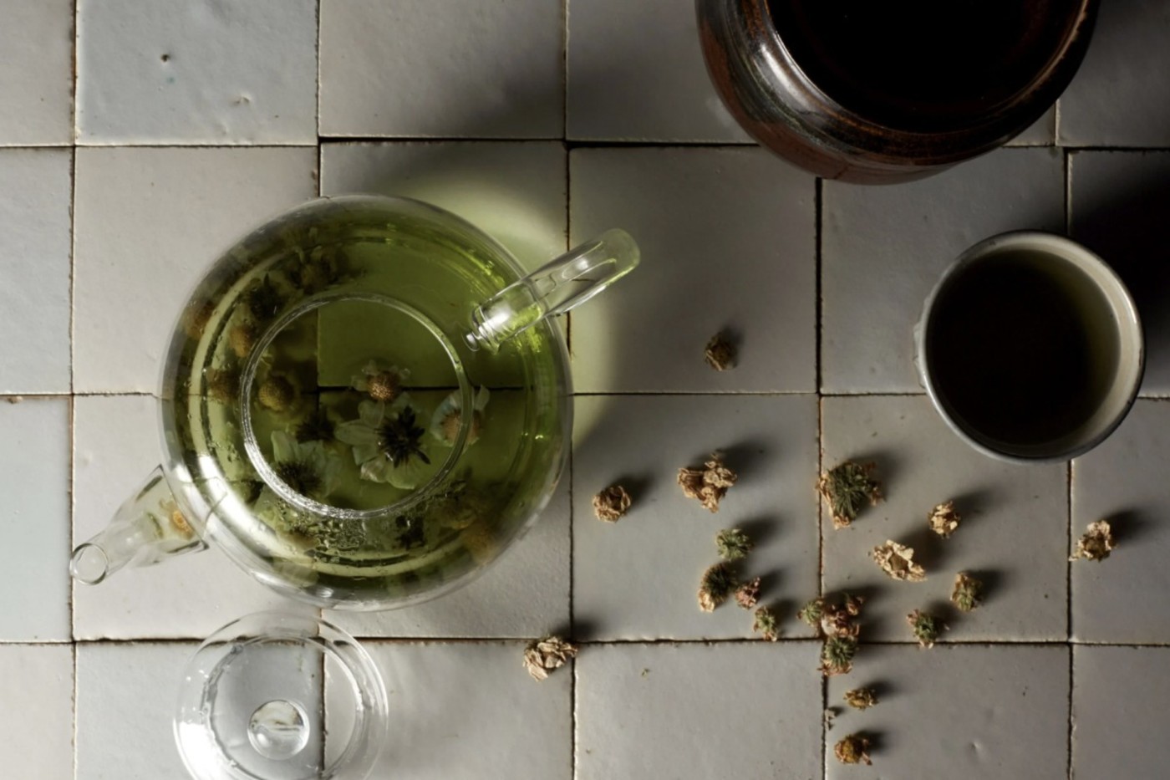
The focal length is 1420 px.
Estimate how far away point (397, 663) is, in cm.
52.6
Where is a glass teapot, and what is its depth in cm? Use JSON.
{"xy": [360, 406], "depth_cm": 43.7}
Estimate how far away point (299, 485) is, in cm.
43.6
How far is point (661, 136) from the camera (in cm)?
52.2
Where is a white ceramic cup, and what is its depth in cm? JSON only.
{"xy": [1031, 348], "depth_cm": 50.9}
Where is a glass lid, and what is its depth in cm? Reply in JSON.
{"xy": [280, 704], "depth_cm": 51.2}
